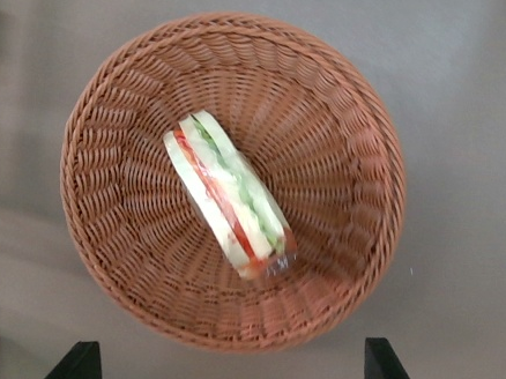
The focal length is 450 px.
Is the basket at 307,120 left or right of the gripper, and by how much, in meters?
Right: 0.054 m

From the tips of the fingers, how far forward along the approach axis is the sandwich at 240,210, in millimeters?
167 mm

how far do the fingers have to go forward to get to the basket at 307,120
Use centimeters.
25.6 cm

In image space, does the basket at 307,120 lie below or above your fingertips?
Above

